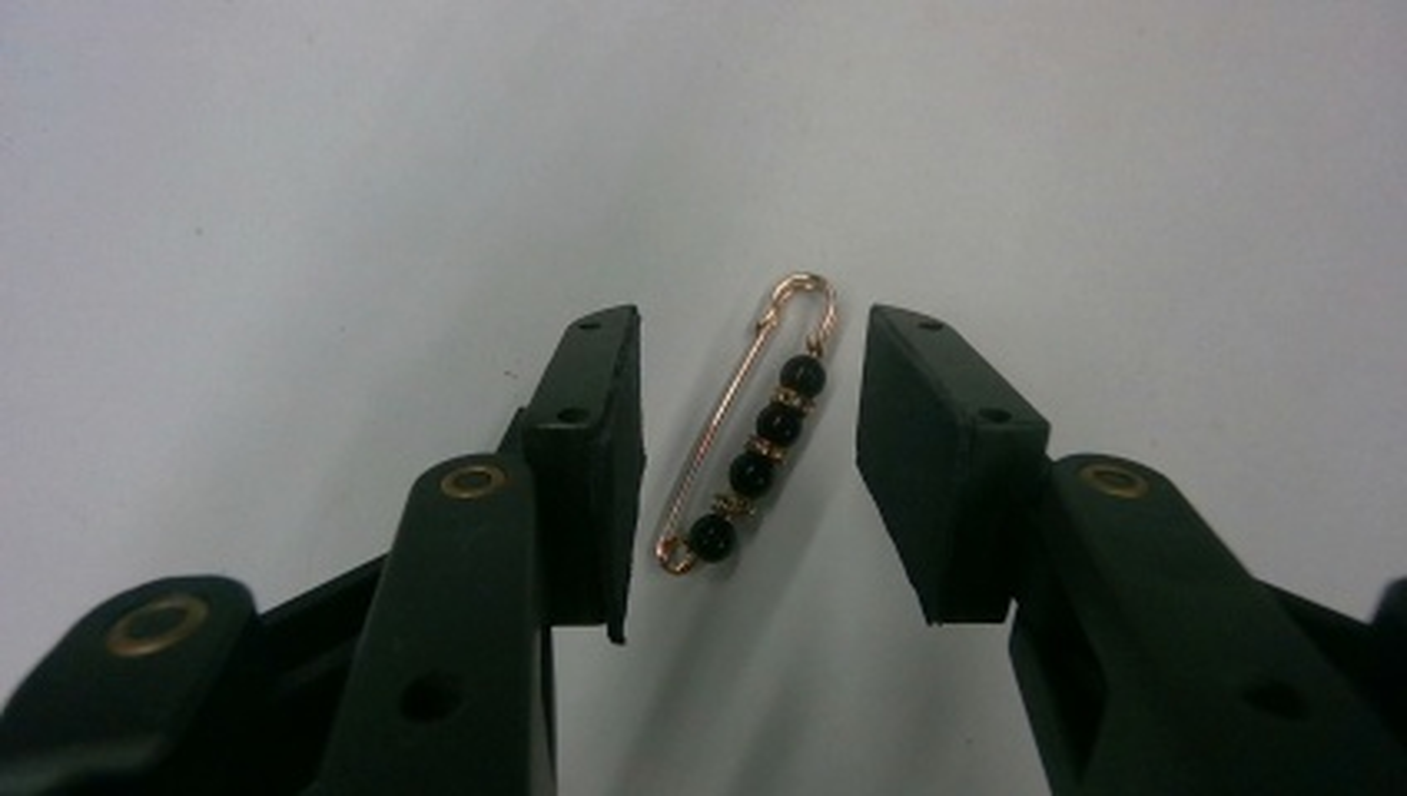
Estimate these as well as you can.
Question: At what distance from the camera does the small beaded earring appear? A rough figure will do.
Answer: 118 millimeters

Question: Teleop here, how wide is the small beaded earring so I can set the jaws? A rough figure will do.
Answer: 14 millimeters

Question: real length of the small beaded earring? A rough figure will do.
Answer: 56 millimeters

